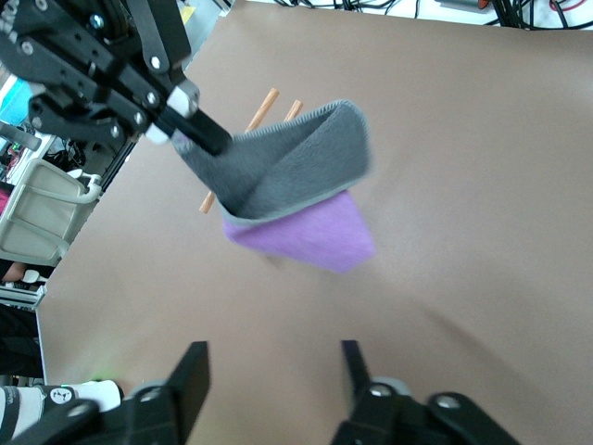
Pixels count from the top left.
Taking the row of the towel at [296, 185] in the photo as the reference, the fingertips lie below it.
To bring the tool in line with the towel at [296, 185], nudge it right.
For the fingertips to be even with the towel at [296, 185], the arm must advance 9 centimetres.
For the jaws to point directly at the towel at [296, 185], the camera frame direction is up.
